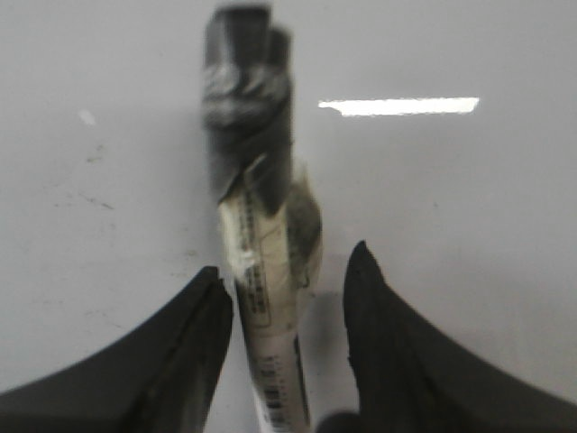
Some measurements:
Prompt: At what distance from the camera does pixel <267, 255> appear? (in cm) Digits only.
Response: 10.5

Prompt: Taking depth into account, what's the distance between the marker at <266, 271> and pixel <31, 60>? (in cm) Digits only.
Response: 9.3

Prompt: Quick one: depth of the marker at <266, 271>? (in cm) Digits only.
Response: 10.6

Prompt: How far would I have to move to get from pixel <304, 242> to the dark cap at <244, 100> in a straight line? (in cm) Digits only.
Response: 3.8

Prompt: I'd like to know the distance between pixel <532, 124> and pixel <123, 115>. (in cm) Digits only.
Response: 12.2

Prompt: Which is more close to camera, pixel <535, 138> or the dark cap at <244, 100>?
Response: dark cap at <244, 100>

